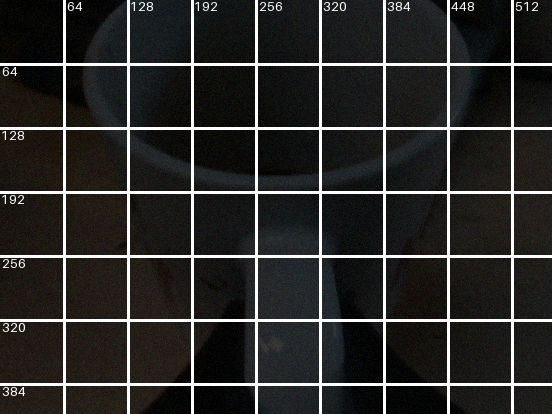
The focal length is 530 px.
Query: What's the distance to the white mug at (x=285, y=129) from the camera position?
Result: 7.0 inches.
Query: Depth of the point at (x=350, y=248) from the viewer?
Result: 4.4 inches.
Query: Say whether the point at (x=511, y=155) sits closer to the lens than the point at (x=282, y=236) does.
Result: No.
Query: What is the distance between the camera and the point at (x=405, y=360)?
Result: 10.4 inches.
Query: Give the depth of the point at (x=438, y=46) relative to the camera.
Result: 4.9 inches.
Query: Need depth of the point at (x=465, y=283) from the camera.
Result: 11.2 inches.
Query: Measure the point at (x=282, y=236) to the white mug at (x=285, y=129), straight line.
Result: 3.3 inches.
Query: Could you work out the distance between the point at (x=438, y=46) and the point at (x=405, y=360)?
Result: 7.2 inches.
